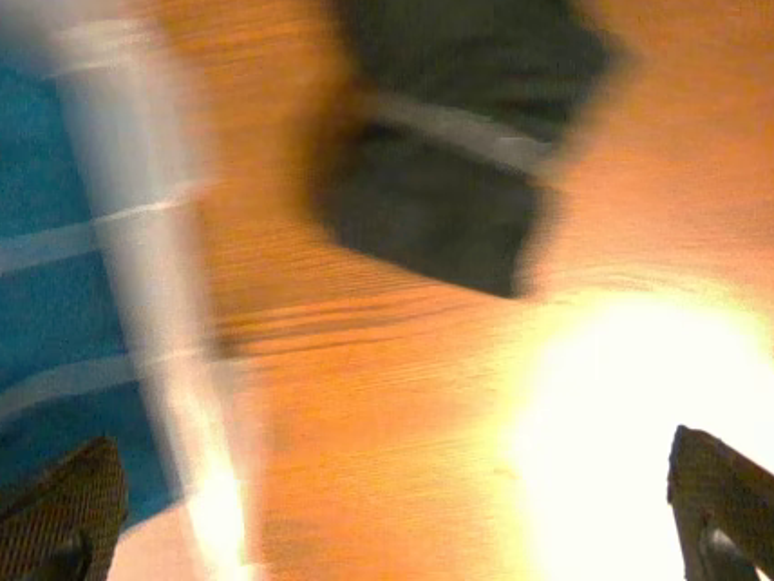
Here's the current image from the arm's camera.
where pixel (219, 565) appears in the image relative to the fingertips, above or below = below
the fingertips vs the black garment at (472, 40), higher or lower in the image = lower
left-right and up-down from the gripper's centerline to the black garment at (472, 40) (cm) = right: 4.6, then up: 4.7
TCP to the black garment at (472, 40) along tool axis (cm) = 22.4
